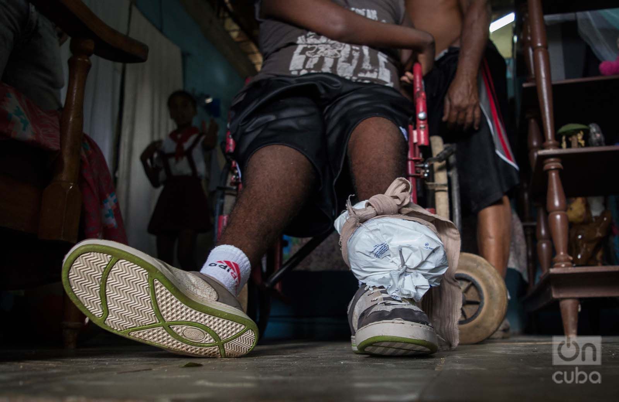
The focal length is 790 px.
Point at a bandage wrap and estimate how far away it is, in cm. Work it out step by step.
Pixel: (392, 244)
Endpoints: (348, 202), (429, 289)
Apparent span = sqrt((429 - 348)^2 + (289 - 202)^2) = 119 px
Real span ≈ 18.4 cm
Depth = focal length * real span / apparent span = 790 * 18.4 / 119 = 122.2 cm
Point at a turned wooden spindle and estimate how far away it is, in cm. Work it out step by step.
Pixel: (68, 154)
Endpoints: (57, 238), (83, 40)
Apparent span = sqrt((83 - 57)^2 + (238 - 40)^2) = 200 px
Real span ≈ 37.2 cm
Depth = focal length * real span / apparent span = 790 * 37.2 / 200 = 146.9 cm
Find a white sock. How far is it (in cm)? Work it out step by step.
Pixel: (228, 267)
Endpoints: (211, 251), (246, 283)
Apparent span = sqrt((246 - 211)^2 + (283 - 251)^2) = 47 px
Real span ≈ 7.8 cm
Depth = focal length * real span / apparent span = 790 * 7.8 / 47 = 131.1 cm
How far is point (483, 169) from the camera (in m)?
2.02
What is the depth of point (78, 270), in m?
1.13
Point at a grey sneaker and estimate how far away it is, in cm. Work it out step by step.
Pixel: (156, 300)
Endpoints: (64, 263), (255, 343)
Apparent span = sqrt((255 - 64)^2 + (343 - 263)^2) = 207 px
Real span ≈ 30.0 cm
Depth = focal length * real span / apparent span = 790 * 30.0 / 207 = 114.5 cm
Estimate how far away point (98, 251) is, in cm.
111.4
